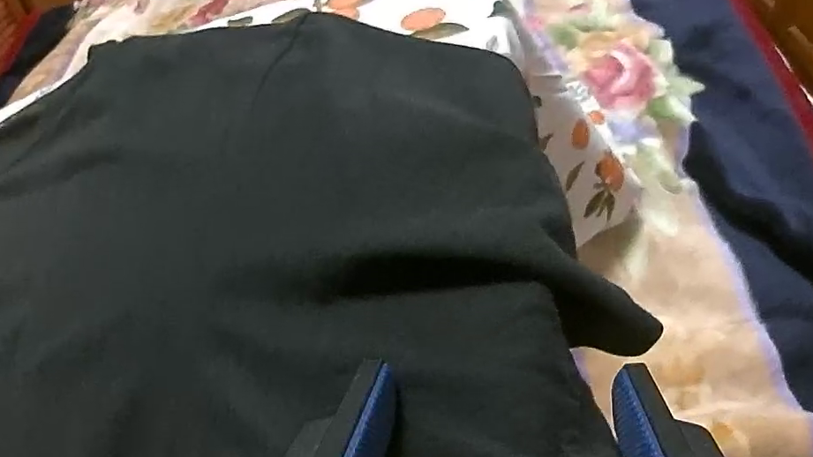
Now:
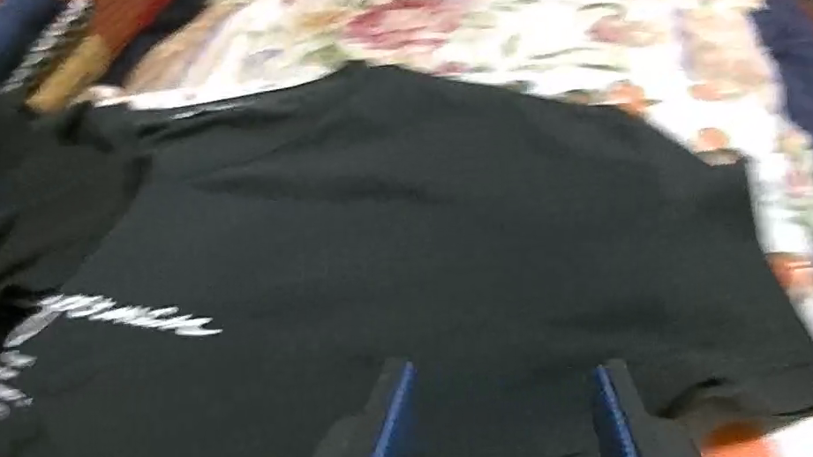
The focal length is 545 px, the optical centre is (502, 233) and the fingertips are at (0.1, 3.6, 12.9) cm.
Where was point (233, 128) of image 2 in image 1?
[8, 140]
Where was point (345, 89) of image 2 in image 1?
[85, 76]
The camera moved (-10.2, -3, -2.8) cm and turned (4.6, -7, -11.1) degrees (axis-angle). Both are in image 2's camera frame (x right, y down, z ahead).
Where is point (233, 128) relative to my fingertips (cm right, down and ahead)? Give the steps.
Match in image 1: (8, 140)
Lens distortion: too large to triangulate
Depth ≈ 30.6 cm
Right of the camera ≈ -16.8 cm
Down from the camera ≈ -6.6 cm
From the fingertips = (right, down, depth) - fingertips = (-16.8, -6.6, 30.6) - (0.1, 3.6, 12.9) = (-16.9, -10.2, 17.7) cm
Would closing now pinch that exact spot? no
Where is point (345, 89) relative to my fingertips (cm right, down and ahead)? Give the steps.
Match in image 1: (85, 76)
Lens distortion: too large to triangulate
Depth ≈ 30.6 cm
Right of the camera ≈ -9.3 cm
Down from the camera ≈ -8.6 cm
From the fingertips = (right, down, depth) - fingertips = (-9.3, -8.6, 30.6) - (0.1, 3.6, 12.9) = (-9.4, -12.2, 17.7) cm
Would closing now pinch that exact spot? no
